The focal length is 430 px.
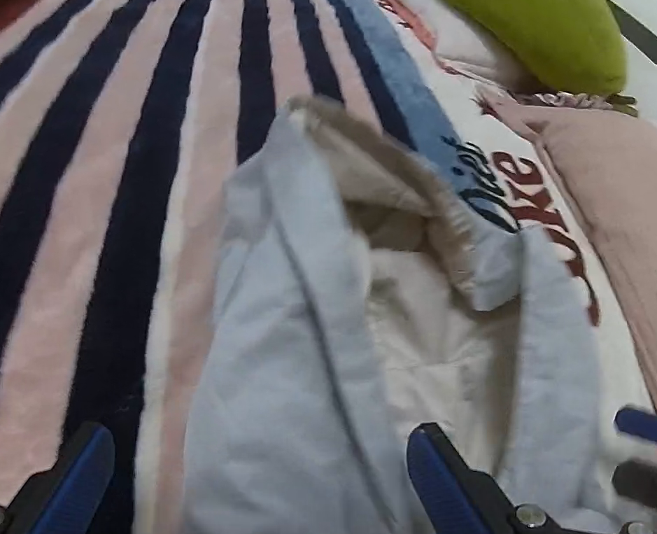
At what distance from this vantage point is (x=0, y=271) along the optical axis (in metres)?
0.163

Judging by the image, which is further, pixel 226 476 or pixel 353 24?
pixel 353 24

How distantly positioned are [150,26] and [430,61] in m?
0.378

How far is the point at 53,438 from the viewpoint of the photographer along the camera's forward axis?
5.26 inches

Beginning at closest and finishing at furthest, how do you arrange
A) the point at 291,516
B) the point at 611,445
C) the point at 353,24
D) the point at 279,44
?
the point at 291,516
the point at 611,445
the point at 279,44
the point at 353,24

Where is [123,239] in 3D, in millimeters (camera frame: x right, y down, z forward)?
(-105, -16, 205)

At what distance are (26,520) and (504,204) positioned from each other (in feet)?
1.331

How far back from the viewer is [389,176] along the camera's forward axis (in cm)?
22.5

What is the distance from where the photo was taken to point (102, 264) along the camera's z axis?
0.626 ft

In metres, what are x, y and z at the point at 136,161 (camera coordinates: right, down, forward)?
(-0.116, -0.068, 0.242)

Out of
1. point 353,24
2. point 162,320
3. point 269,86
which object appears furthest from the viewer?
point 353,24

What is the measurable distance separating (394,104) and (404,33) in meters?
0.283

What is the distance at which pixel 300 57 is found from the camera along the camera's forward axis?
1.359ft

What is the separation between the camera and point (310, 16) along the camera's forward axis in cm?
51.3

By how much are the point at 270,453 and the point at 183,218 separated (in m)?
0.141

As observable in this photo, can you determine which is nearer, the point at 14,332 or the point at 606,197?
the point at 14,332

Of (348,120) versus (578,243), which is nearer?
(348,120)

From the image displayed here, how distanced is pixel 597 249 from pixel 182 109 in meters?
0.423

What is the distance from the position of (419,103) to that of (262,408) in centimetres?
39.6

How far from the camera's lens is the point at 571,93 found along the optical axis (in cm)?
52.9

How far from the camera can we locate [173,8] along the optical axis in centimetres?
40.6

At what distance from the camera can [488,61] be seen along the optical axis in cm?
57.3

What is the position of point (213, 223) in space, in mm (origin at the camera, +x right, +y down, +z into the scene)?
(-64, -25, 234)
